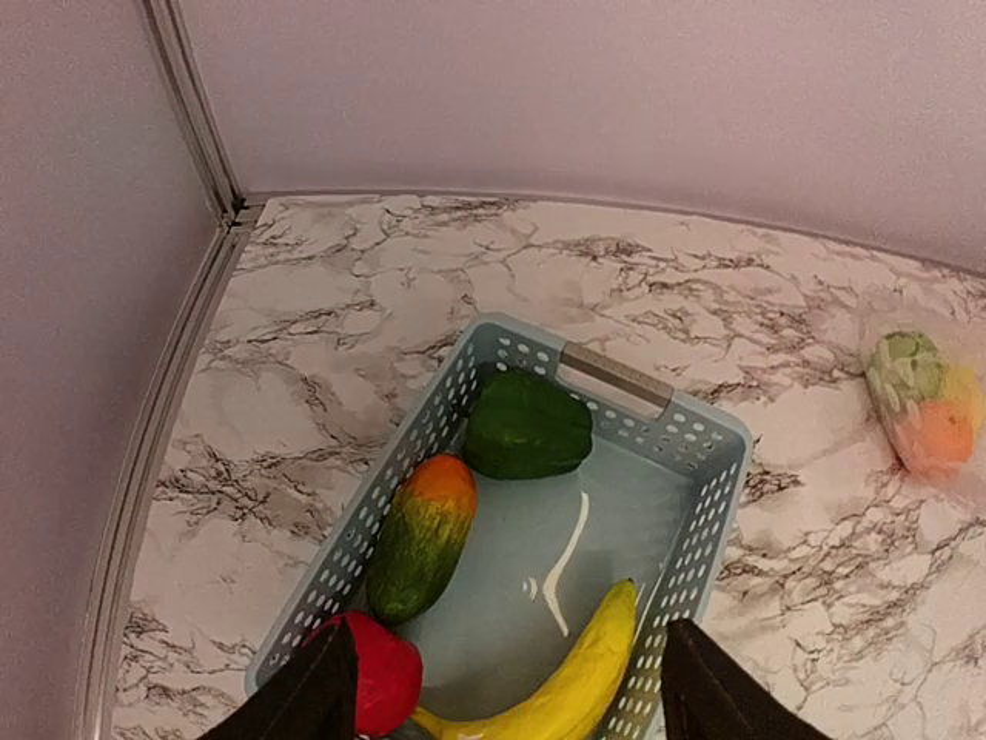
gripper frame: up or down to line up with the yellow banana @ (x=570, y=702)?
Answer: down
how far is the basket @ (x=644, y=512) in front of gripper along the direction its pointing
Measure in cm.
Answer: 23.5 cm
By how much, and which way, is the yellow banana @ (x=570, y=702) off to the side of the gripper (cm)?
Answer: 3.6 cm right
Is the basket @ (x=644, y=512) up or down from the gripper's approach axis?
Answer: down
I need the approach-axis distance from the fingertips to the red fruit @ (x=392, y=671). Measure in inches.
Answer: 4.0 in
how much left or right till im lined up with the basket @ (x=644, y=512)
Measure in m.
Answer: 0.105 m right
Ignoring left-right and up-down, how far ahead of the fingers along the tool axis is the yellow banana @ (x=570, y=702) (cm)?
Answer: 8.9 cm
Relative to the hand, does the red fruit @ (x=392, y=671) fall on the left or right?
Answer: left
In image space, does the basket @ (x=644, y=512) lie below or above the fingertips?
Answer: above
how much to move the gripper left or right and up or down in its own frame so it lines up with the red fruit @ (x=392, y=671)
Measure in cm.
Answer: 6.3 cm left / 16.7 cm down
